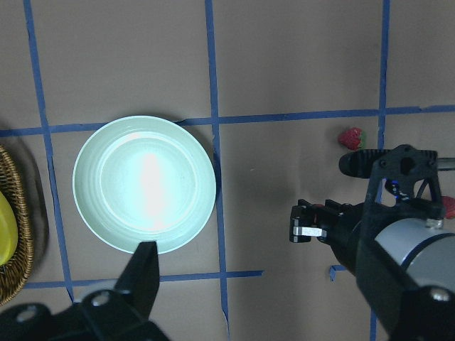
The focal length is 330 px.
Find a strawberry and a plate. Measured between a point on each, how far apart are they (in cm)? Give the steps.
Strawberry: pixel (352, 138), depth ≈ 45.2 cm
Plate: pixel (144, 185), depth ≈ 47.8 cm
Offset in the image plane ≈ 29.7 cm
Depth offset = 47.8 - 45.2 = 2.6 cm
Straight-line distance = sqrt(offset in the image plane^2 + depth offset^2) = sqrt(29.7^2 + 2.6^2) = 29.8 cm
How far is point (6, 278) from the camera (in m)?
0.484
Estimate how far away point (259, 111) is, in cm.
46.8
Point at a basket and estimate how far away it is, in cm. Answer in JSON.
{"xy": [15, 273], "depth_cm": 47.8}
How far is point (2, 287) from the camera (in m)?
0.483
